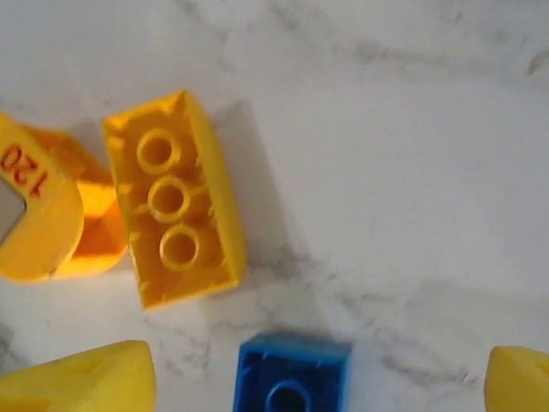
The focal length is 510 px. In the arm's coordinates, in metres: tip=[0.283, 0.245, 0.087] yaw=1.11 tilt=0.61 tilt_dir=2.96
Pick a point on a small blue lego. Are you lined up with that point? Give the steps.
Small blue lego: at (290, 398)
Going straight down, the gripper lands at: (365, 321)
Offset right in the picture: about -0.020 m
Offset up in the picture: about -0.020 m
Picture right, in the arm's axes = (cos(yaw), sin(yaw)) = (cos(1.11), sin(1.11)) = (0.445, 0.896)
Picture up, in the arm's axes = (-sin(yaw), cos(yaw)) = (-0.896, 0.445)
Move = offset right * picture right + offset up * picture up = -0.020 * (0.445, 0.896) + (-0.020) * (-0.896, 0.445) = (0.009, -0.027) m
Target = tip + move = (0.283, 0.245) + (0.009, -0.027) = (0.292, 0.218) m
Distance to move = sqrt(0.009^2 + (-0.027)^2) = 0.028 m
Lined up (within 0.02 m)? 0.028 >= 0.02, so no
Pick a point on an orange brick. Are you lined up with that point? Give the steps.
Orange brick: at (176, 198)
Going straight down, the gripper lands at: (365, 321)
Offset right in the picture: about -0.058 m
Offset up in the picture: about 0.040 m
Picture right, in the arm's axes = (cos(yaw), sin(yaw)) = (cos(1.11), sin(1.11)) = (0.445, 0.896)
Picture up, in the arm's axes = (-sin(yaw), cos(yaw)) = (-0.896, 0.445)
Move = offset right * picture right + offset up * picture up = -0.058 * (0.445, 0.896) + 0.040 * (-0.896, 0.445) = (-0.062, -0.034) m
Target = tip + move = (0.283, 0.245) + (-0.062, -0.034) = (0.221, 0.211) m
Distance to move = sqrt((-0.062)^2 + (-0.034)^2) = 0.071 m
Lined up (within 0.02 m)? 0.071 >= 0.02, so no
